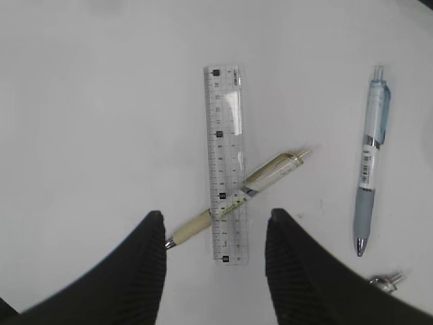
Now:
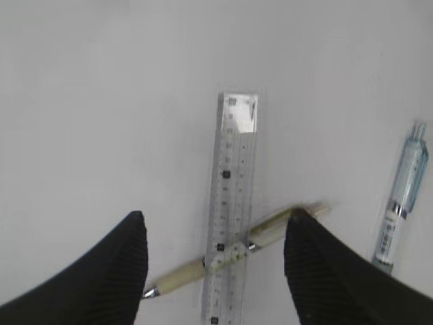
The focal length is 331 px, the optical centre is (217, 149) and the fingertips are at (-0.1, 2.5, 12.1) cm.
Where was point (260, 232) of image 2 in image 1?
[255, 179]
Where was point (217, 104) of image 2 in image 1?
[203, 76]
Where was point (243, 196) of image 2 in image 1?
[236, 150]
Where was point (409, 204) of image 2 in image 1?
[380, 136]
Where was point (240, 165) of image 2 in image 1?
[230, 124]
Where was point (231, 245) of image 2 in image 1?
[232, 193]
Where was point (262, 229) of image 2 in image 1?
[257, 176]
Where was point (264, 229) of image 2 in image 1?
[259, 176]
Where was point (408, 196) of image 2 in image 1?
[379, 129]
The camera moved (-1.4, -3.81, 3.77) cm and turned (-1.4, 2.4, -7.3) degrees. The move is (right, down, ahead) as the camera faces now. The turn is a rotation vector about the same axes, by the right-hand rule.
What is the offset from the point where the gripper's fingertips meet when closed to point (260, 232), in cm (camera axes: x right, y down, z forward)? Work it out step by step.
Same point in image 1: (255, 179)
Lens distortion: small
Corrected for the turn = (255, 179) rotated by (1.4, -2.4, 7.3) degrees = (237, 174)
Disparity in y = 174 - 232 = -58 px
Pixels from centre = 174 - 149 = 25 px
Depth = (focal length × move down - pixels from centre × move ahead) / disparity = (331 × (-3.81) - 25 × 3.77) / (-58) = (-1261.11 - 94.25) / (-58) = -1355.36 / (-58) = 23.4 cm
Right of the camera = (x - centre x) × depth / focal length = (260 - 217) × 23.4 / 331 = 3.0 cm
Down from the camera = (y - centre y) × depth / focal length = (232 - 149) × 23.4 / 331 = 5.9 cm
From the fingertips = (right, down, depth) - fingertips = (3.0, 5.9, 23.4) - (-0.1, 2.5, 12.1) = (3.1, 3.4, 11.3) cm
Between the fingers? no
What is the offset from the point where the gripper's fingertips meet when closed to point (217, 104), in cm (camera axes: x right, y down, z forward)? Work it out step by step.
Same point in image 1: (203, 76)
Lens distortion: small
Corrected for the turn = (203, 76) rotated by (1.4, -2.4, 7.3) degrees = (199, 65)
Disparity in y = 65 - 104 = -39 px
Pixels from centre = 65 - 149 = -84 px
Depth = (focal length × move down - pixels from centre × move ahead) / disparity = (331 × (-3.81) - (-84) × 3.77) / (-39) = (-1261.11 - (-316.68)) / (-39) = -944.43 / (-39) = 24.2 cm
Right of the camera = (x - centre x) × depth / focal length = (217 - 217) × 24.2 / 331 = 0.0 cm
Down from the camera = (y - centre y) × depth / focal length = (104 - 149) × 24.2 / 331 = -3.3 cm
From the fingertips = (right, down, depth) - fingertips = (0.0, -3.3, 24.2) - (-0.1, 2.5, 12.1) = (0.1, -5.8, 12.1) cm
Between the fingers? no
